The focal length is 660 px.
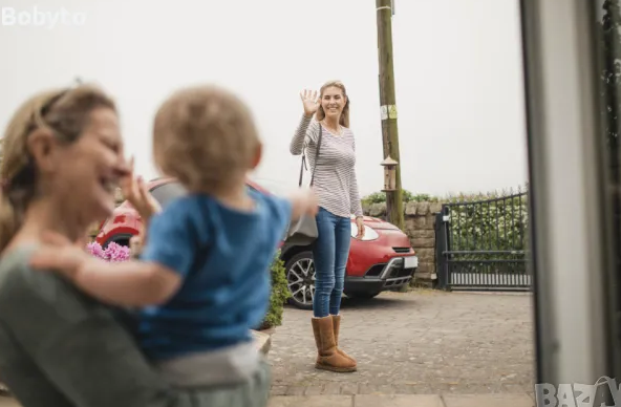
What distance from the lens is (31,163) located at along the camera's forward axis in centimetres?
87

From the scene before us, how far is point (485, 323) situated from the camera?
5.34 m

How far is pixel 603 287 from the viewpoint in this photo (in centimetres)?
139

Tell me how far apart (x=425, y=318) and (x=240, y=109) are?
506 centimetres

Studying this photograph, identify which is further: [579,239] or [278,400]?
[278,400]

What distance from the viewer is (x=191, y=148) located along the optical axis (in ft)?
2.65

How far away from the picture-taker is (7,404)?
279 cm

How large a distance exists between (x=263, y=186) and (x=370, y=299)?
18.4 ft

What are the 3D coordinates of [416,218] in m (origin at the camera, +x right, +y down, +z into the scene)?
(1.45, 0.21, 8.94)

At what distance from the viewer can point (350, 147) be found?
3640 millimetres

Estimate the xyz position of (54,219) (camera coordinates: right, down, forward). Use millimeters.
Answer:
(-337, 21, 869)

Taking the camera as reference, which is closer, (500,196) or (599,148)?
(599,148)

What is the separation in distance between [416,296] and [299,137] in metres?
4.61

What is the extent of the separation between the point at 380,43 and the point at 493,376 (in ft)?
19.7

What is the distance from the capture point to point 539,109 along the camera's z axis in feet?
4.47

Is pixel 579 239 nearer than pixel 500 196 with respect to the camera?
Yes

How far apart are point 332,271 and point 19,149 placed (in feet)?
8.87

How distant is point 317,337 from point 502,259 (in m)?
5.60

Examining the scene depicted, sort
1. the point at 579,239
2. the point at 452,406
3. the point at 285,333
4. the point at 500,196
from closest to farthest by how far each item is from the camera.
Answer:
1. the point at 579,239
2. the point at 452,406
3. the point at 285,333
4. the point at 500,196

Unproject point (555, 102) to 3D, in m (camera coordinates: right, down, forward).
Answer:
(0.51, -0.21, 1.36)

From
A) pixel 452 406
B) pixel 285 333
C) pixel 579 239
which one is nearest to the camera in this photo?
pixel 579 239

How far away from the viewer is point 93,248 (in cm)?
307

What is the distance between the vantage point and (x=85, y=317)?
0.78 meters
